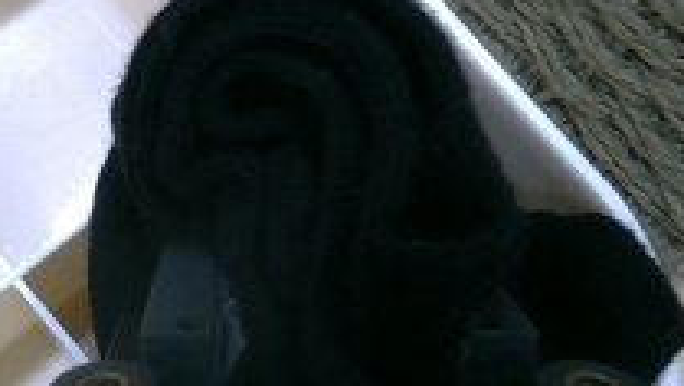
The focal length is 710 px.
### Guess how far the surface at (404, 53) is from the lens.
7.7 centimeters.

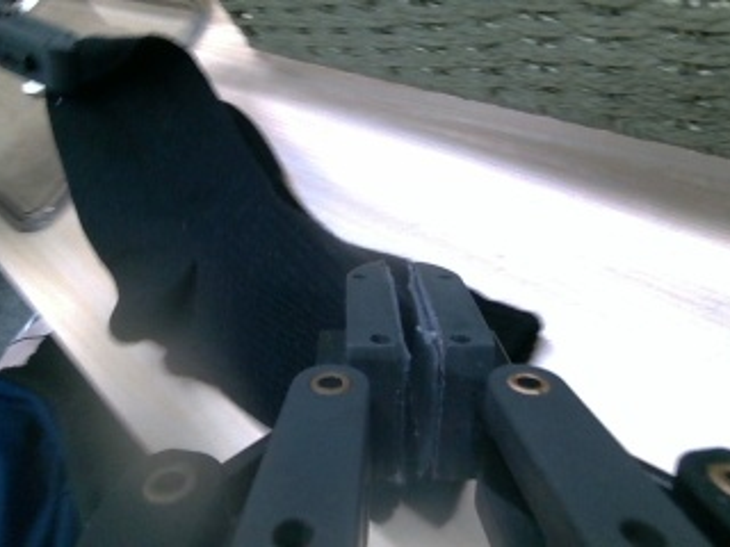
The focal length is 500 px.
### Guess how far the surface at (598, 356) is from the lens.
15.2 centimeters.

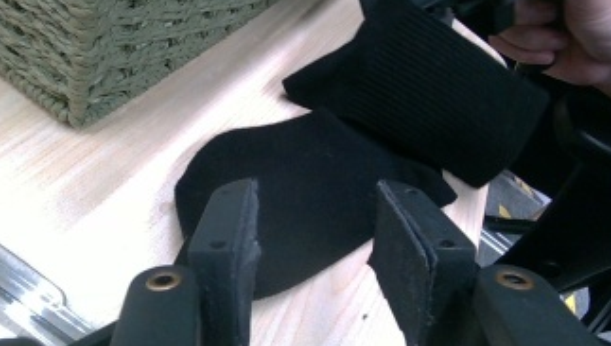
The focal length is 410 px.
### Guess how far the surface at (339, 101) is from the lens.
24.3 centimeters.

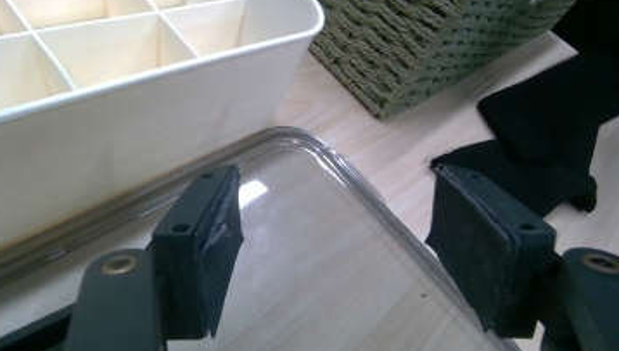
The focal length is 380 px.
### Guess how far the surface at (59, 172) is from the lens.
13.3 centimeters.

